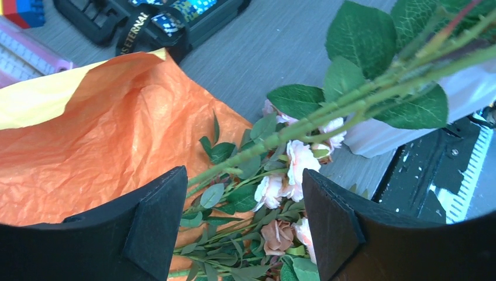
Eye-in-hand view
Work out how far left or right the orange paper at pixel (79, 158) is from the claw. In mm, please. Leave out the unit. Count right as positive. -234
I need the approach-axis distance from the fingertips to the orange paper. In mm, please. Leave out the unit. 129
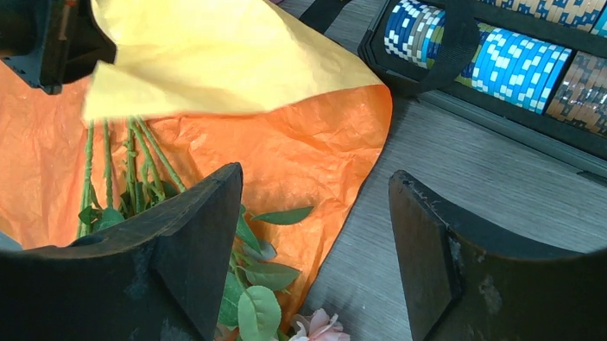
Work out how far left or right the long green stem at pixel (174, 174) is from the claw. In mm, please. Leave out the unit. Use signs: + is right. -135
I need the approach-axis distance from the fingertips to the long green stem at pixel (174, 174). In mm, please. Leave out the unit. 112
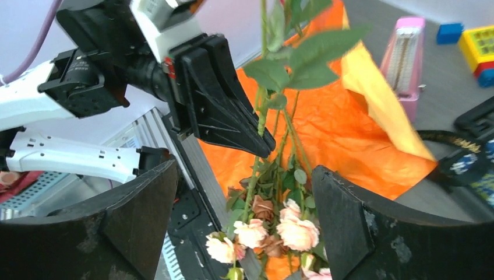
Work out how far left or right the black ribbon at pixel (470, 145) is from the claw. In mm, please. Leave out the unit. Positive means right. 364
I need the approach-axis distance from the fingertips to the veined leaf at pixel (264, 70). In mm, please. Leave out the unit. 73
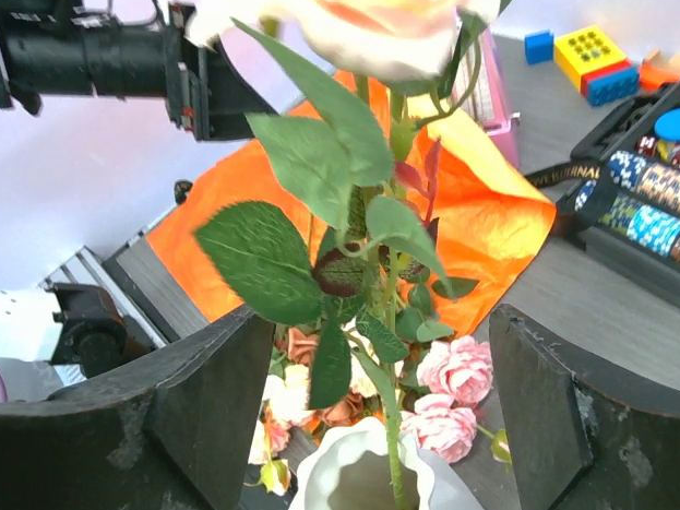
Work out how far left or right the orange paper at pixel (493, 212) is from the claw. In mm, please. Leave out the unit. Use signs: + is right. 128
I need the approach-axis distance from the fingertips to the orange paper. In mm, please. Leave out the unit. 320
